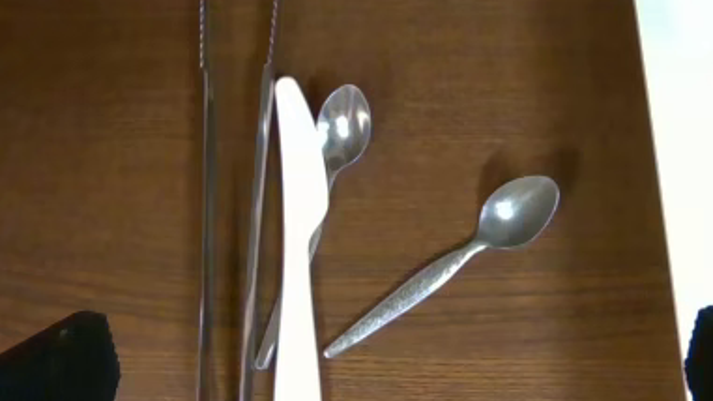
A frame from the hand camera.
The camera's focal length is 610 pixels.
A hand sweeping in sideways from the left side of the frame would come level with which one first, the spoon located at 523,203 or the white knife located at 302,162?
the white knife
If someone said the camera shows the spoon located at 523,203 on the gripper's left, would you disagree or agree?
disagree
